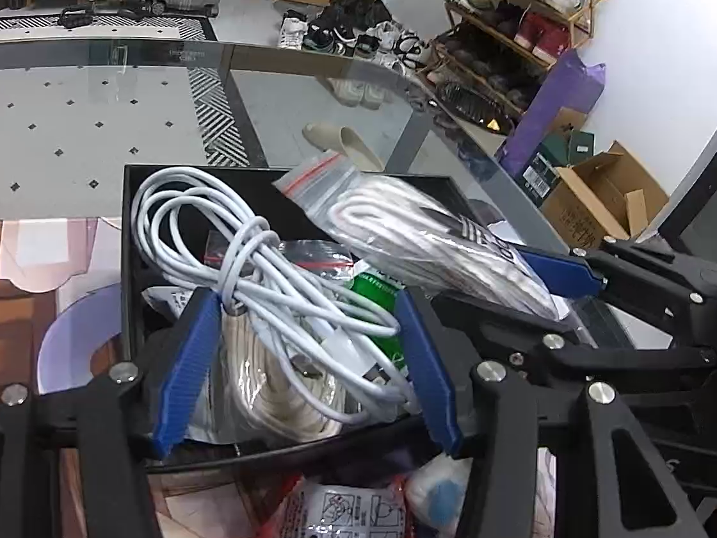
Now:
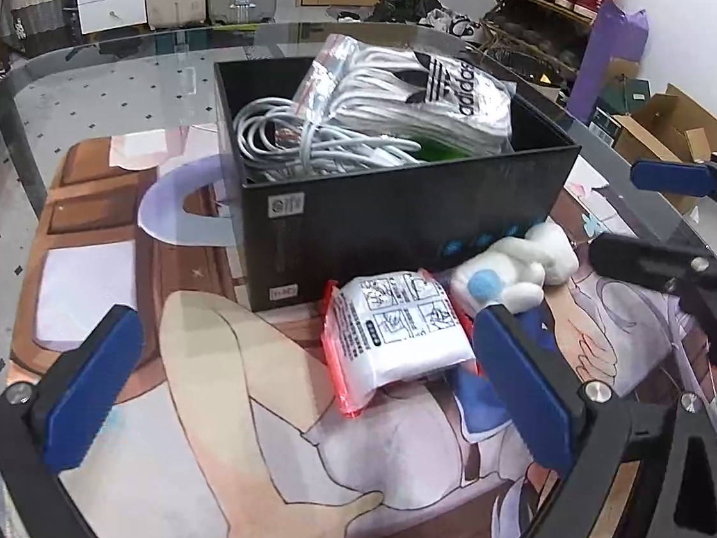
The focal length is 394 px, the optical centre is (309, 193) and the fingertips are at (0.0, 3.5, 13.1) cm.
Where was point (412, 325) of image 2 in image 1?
out of view
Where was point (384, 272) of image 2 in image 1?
[351, 486]
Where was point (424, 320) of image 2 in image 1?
out of view
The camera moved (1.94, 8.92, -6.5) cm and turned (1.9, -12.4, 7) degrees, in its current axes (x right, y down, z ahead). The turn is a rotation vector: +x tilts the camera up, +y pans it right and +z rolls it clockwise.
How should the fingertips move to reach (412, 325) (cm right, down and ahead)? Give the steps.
Match in image 1: out of view, so can't triangulate
Estimated depth ~ 14.8 cm
Right of the camera ~ 4.1 cm
Down from the camera ~ 5.3 cm
From the fingertips = (right, down, depth) - fingertips = (4.1, 5.3, 14.8) - (0.0, 3.5, 13.1) = (4.1, 1.8, 1.7) cm
Is that point where the fingertips would close? no
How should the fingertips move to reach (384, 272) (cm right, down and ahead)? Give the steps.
Match in image 1: (351, 486)
Lens distortion: too large to triangulate
Estimated depth ~ 18.7 cm
Right of the camera = (x - centre x) * depth / focal length = (384 - 309) * 18.7 / 394 = 3.6 cm
Down from the camera = (y - centre y) * depth / focal length = (272 - 193) * 18.7 / 394 = 3.7 cm
From the fingertips = (right, down, depth) - fingertips = (3.6, 3.7, 18.7) - (0.0, 3.5, 13.1) = (3.6, 0.2, 5.6) cm
Is that point where the fingertips would close? no
